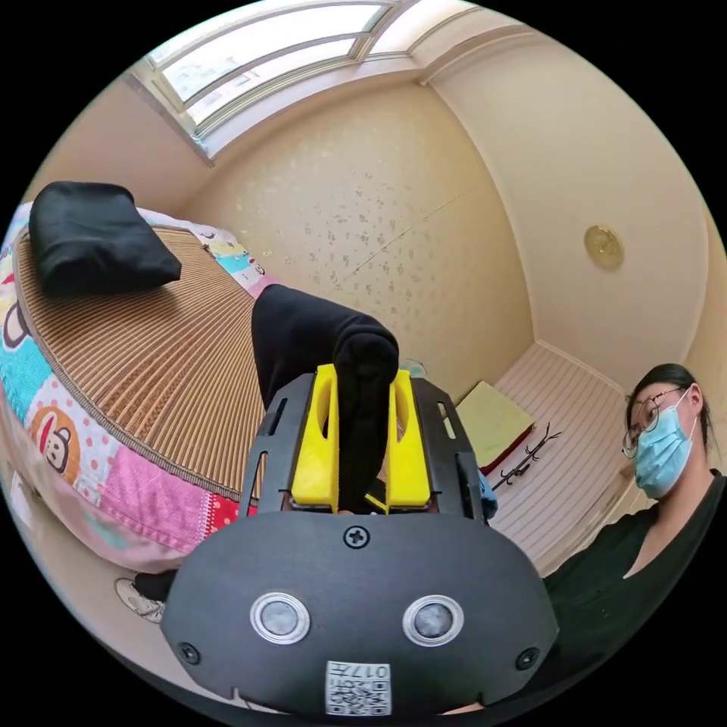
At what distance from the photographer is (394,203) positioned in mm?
1453

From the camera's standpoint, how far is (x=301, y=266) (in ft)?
4.972

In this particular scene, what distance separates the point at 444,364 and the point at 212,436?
7.901 ft

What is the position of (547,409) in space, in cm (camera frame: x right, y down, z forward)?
(228.8, 48.3, 212.2)

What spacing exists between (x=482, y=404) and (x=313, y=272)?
2416 millimetres

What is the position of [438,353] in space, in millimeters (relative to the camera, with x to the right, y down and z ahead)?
(788, -196, 2287)

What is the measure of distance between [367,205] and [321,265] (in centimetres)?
62.4

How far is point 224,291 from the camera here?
2.122ft

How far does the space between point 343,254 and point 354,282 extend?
0.825ft

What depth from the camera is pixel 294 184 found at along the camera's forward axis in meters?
1.179

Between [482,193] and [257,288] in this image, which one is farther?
[482,193]

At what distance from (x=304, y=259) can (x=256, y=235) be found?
0.427m

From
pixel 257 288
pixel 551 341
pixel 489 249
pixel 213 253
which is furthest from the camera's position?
pixel 551 341

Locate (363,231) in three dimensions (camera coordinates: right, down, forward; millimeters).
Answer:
(-28, -1119, 1511)

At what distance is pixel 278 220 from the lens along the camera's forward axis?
4.228 feet

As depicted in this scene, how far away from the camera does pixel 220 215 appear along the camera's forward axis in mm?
1109

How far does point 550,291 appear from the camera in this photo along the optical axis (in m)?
2.005

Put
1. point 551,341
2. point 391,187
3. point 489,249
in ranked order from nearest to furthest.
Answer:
point 391,187 < point 489,249 < point 551,341

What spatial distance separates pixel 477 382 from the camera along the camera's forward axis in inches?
106.56

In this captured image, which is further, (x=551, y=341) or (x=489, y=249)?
(x=551, y=341)

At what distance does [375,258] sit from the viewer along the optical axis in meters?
1.649

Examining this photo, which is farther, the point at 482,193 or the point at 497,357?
the point at 497,357

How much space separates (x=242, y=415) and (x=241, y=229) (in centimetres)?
157.9
